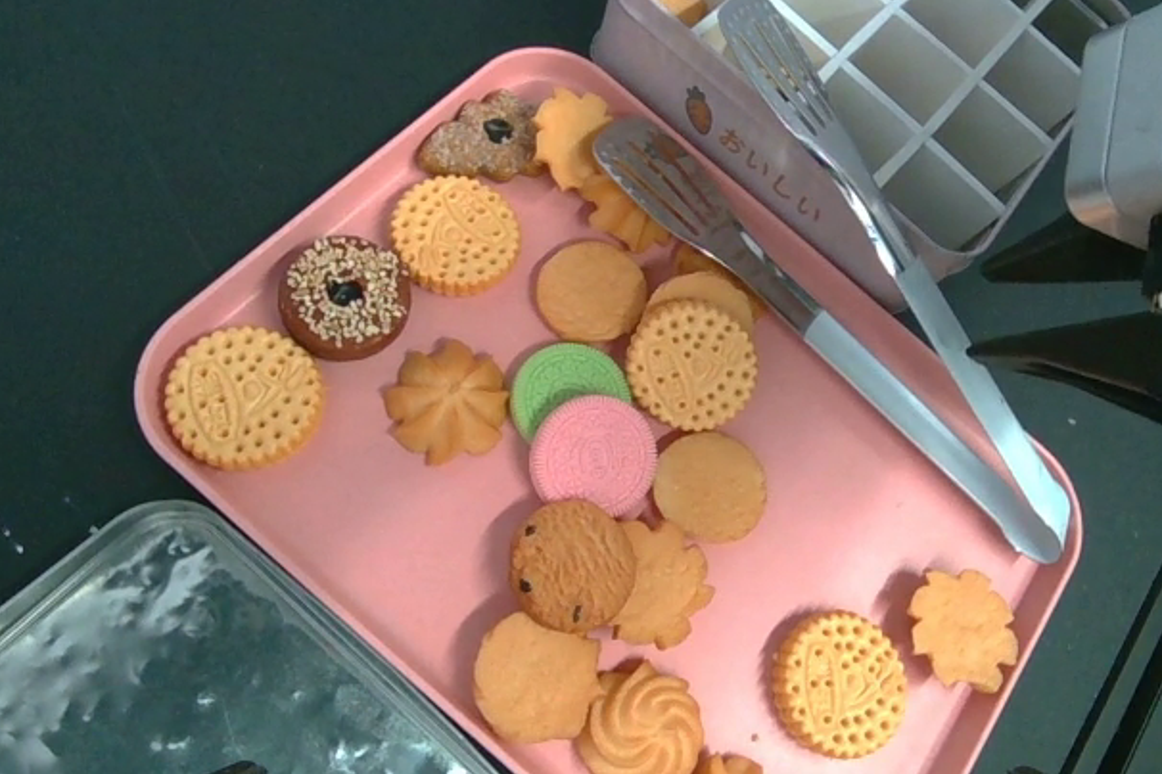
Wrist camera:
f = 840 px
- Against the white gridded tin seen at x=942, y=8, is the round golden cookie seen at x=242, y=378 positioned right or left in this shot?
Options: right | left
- left
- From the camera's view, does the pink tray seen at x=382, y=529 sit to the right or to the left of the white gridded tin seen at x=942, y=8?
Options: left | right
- left
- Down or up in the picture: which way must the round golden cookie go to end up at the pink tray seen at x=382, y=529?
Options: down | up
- down
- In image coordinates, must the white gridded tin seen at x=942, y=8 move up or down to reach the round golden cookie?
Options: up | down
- down
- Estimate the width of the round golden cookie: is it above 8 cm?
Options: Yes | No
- No
